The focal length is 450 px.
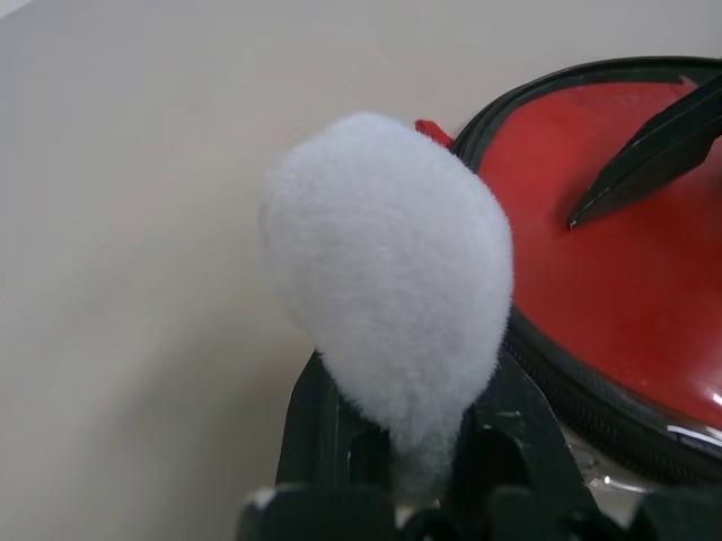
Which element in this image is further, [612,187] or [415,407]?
[612,187]

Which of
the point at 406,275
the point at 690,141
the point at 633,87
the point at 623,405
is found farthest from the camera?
the point at 633,87

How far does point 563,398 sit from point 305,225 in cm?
8.8

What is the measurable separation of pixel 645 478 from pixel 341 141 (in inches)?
4.14

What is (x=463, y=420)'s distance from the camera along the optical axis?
62mm

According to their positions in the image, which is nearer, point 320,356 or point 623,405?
point 320,356

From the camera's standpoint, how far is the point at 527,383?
0.066 metres

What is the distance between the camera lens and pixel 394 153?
0.064 meters

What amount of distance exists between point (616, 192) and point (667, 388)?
68mm

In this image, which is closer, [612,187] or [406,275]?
[406,275]

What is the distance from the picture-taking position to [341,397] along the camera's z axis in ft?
0.206

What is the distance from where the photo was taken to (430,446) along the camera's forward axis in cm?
6.3

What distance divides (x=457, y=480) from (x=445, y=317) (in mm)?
26

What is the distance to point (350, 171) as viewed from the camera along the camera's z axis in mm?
62

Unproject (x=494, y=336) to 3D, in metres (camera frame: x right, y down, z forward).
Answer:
(0.019, 0.009, 0.062)

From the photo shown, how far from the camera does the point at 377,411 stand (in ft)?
0.199

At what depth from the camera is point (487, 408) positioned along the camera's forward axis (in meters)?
0.061

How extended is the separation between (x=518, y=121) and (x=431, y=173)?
0.481ft

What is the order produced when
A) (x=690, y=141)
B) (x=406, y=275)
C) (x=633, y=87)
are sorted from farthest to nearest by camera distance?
(x=633, y=87)
(x=690, y=141)
(x=406, y=275)

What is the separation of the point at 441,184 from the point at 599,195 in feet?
0.361

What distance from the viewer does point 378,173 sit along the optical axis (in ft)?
0.204

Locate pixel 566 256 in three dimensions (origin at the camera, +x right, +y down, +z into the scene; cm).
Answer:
(6.9, -0.6, 14.9)

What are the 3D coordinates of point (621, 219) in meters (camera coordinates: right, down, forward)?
(0.088, -0.019, 0.150)
